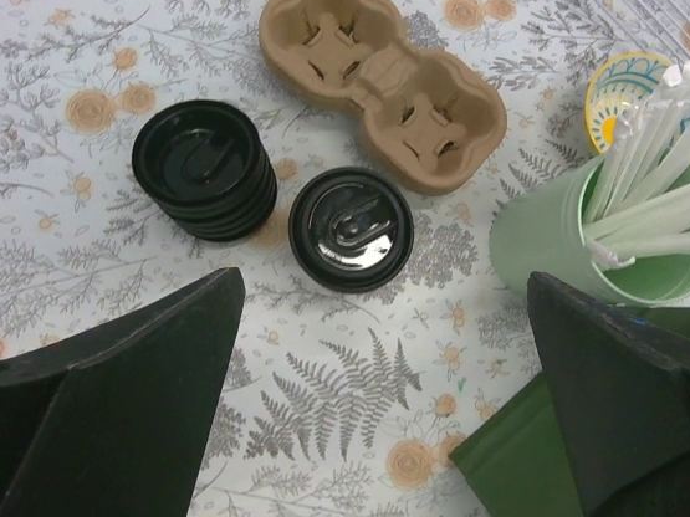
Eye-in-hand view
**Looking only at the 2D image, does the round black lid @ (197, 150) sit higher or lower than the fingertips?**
higher

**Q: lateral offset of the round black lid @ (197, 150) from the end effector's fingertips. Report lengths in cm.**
left: 14.3 cm

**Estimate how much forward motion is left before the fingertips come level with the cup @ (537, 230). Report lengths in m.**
about 0.143 m

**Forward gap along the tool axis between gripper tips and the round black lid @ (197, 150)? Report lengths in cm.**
about 19.3 cm

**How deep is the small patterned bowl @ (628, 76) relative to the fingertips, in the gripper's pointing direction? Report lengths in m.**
about 0.324 m

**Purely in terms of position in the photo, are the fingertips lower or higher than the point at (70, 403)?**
higher

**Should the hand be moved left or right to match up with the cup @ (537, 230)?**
right

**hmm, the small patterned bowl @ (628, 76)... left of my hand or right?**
right

